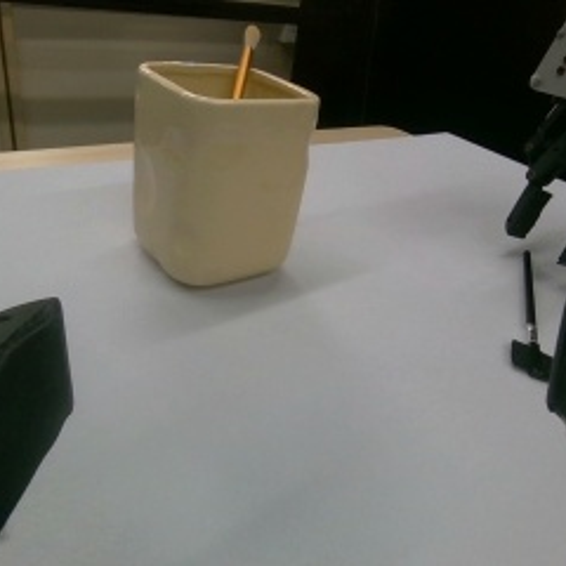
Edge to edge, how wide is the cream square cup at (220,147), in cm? 9.7 cm
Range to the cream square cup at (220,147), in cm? 24.7 cm
